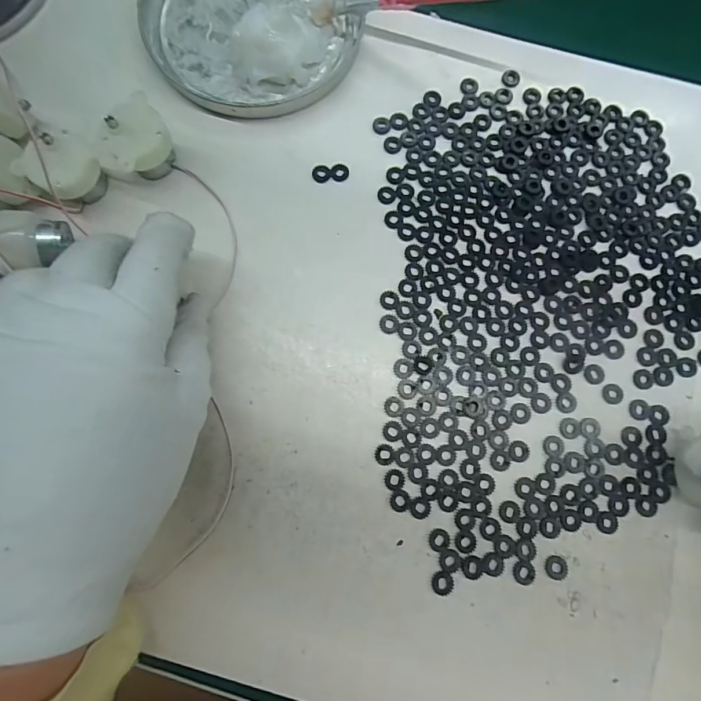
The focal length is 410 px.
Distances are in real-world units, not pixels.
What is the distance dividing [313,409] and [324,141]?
0.512 feet

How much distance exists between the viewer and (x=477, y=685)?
0.188m

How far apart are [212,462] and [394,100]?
0.230 m

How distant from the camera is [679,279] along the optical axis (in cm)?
22.9

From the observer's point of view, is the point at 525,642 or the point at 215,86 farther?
the point at 215,86

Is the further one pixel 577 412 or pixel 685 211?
pixel 685 211

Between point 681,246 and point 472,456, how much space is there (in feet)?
0.557

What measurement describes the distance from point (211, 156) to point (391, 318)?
139 mm

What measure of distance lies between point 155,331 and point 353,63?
208mm

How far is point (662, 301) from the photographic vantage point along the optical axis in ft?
0.746

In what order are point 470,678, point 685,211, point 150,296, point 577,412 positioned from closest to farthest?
point 150,296 < point 470,678 < point 577,412 < point 685,211

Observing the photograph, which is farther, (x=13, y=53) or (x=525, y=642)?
(x=13, y=53)

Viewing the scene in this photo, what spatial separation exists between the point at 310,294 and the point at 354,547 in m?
0.130

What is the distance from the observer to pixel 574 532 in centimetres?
20.4

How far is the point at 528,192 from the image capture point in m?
0.236

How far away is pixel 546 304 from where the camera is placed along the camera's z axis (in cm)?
22.6

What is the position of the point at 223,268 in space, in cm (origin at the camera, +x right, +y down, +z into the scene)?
(-6.9, -4.4, 22.3)

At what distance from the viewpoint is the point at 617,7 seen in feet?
2.595

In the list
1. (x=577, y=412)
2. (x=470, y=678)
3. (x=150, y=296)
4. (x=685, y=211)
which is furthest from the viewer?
(x=685, y=211)

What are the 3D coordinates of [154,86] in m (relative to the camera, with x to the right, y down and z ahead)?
(-0.113, -0.153, 0.239)

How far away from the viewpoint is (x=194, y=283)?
0.209 metres

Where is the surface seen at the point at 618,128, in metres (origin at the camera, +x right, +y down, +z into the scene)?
(0.160, -0.132, 0.245)

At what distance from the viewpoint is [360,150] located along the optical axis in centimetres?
24.0
